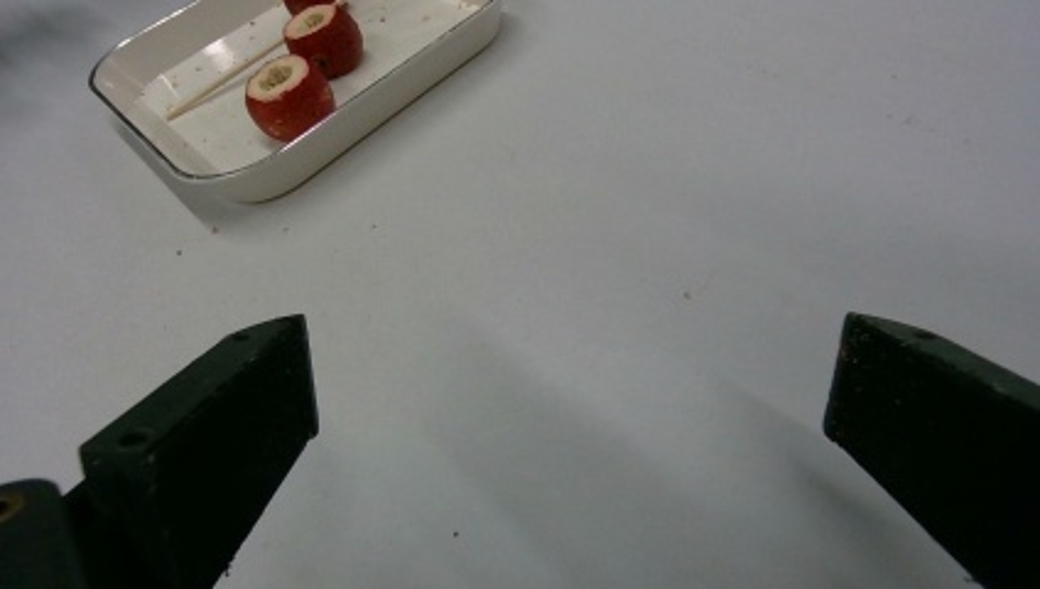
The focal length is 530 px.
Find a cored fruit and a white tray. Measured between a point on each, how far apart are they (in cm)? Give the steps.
Cored fruit: pixel (290, 101), depth: about 18.4 cm
White tray: pixel (219, 158), depth: about 20.3 cm
Gap across the image: about 3.8 cm
Depth gap = 20.3 - 18.4 = 1.9 cm
Straight-line distance = sqrt(gap across the image^2 + depth gap^2) = sqrt(3.8^2 + 1.9^2) = 4.2 cm
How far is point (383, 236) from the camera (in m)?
0.165
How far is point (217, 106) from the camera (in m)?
0.225
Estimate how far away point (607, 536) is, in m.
0.104
